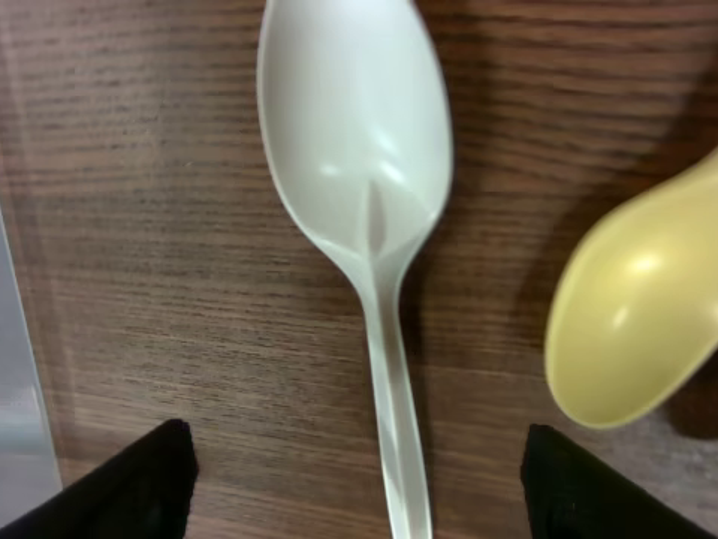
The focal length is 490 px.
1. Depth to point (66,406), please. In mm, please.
146 mm.
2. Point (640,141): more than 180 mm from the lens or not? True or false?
False.
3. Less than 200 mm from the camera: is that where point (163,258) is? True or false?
True.
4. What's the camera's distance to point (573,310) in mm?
99 mm.
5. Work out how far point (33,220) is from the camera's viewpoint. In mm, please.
129 mm.
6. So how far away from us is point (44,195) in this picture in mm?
126 mm.
